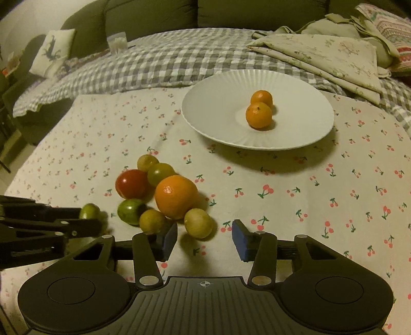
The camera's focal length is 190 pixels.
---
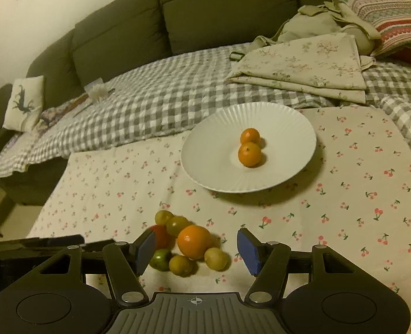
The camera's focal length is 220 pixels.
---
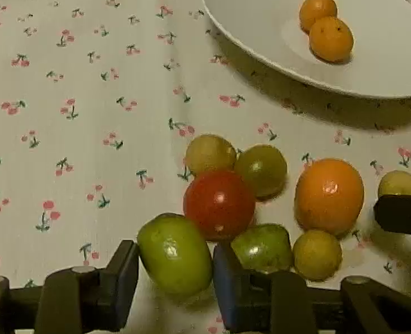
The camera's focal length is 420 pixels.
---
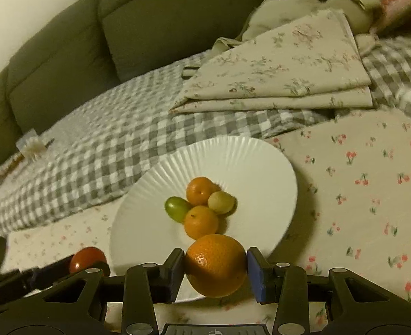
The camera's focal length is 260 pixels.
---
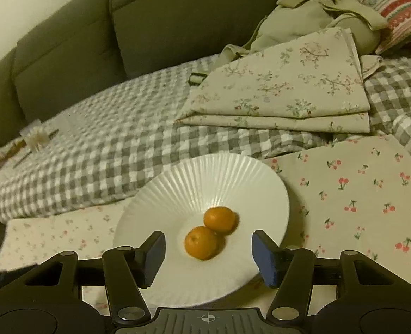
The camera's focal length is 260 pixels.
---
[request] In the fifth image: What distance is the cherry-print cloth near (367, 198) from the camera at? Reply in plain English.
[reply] The depth at the cherry-print cloth near (367, 198) is 24.7 cm.
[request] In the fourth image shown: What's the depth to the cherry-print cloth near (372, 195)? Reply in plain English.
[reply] The camera sees the cherry-print cloth near (372, 195) at a depth of 21.0 cm.
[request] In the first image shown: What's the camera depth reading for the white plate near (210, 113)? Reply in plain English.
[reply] The distance between the lens and the white plate near (210, 113) is 26.3 cm.
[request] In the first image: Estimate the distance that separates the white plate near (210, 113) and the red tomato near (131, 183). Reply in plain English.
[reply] From the white plate near (210, 113) to the red tomato near (131, 183) it is 14.7 cm.
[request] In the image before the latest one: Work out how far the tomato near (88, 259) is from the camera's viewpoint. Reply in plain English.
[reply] The range from the camera to the tomato near (88, 259) is 19.1 cm.
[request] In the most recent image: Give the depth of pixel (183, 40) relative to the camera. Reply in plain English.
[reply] The distance from the camera to pixel (183, 40) is 74.8 cm.
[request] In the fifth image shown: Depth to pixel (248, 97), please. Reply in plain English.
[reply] From the lens, pixel (248, 97) is about 39.6 cm away.
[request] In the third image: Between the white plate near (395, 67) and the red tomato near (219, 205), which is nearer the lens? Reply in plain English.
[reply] Checking the red tomato near (219, 205) against the white plate near (395, 67), the one with less depth is the red tomato.
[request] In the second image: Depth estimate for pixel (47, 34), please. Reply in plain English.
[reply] The range from the camera to pixel (47, 34) is 101.8 cm.
